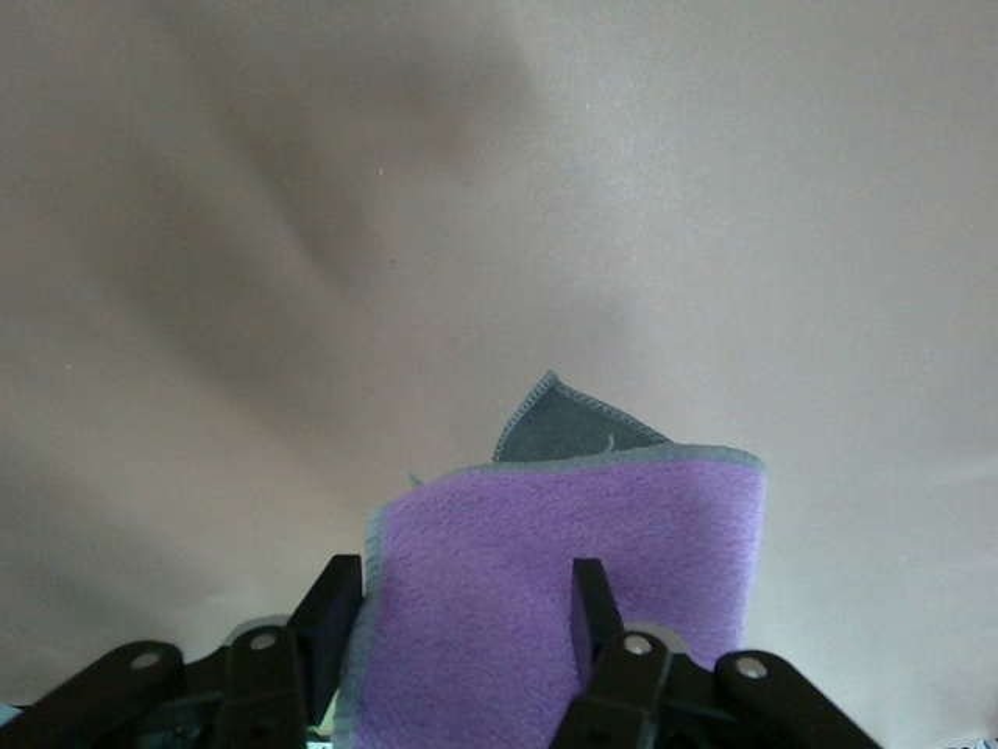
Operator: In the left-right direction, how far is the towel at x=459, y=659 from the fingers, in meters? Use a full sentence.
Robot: The left-right offset of the towel at x=459, y=659 with respect to the end effector is 0.002 metres to the left.
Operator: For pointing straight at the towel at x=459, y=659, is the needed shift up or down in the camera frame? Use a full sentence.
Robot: Pointing the TCP at the towel at x=459, y=659 means moving it in the image down.
